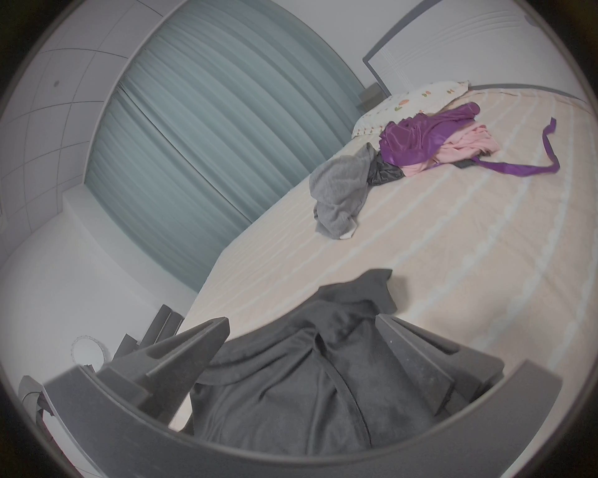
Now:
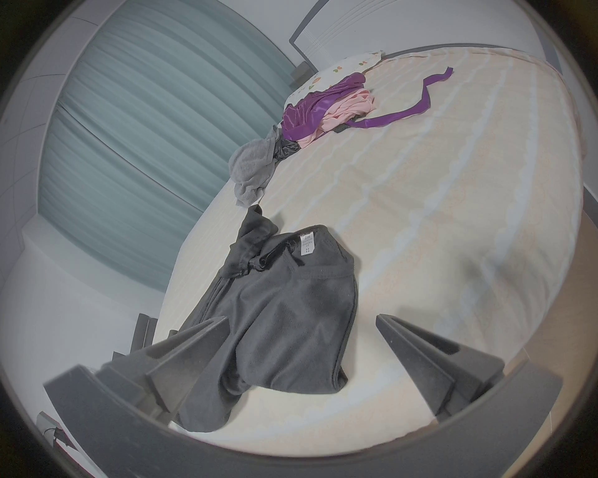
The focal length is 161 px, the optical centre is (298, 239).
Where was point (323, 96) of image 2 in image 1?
[441, 120]
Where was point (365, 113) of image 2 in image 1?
[490, 152]
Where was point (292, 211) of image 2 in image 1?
[428, 267]
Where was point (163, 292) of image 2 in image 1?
[195, 292]
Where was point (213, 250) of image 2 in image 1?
[272, 278]
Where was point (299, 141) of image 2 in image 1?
[405, 167]
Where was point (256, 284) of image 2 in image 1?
[377, 374]
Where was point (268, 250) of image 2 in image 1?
hidden
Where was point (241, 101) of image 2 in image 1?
[308, 117]
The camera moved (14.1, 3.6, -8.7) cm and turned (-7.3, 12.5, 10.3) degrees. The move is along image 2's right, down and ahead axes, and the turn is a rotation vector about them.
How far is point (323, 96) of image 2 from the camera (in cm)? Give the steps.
Same point in image 1: (441, 120)
Lens distortion: too large to triangulate
Depth ≈ 33.3 cm
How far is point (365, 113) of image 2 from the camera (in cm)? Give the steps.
Same point in image 1: (490, 152)
Lens distortion: too large to triangulate
Depth ≈ 30.2 cm
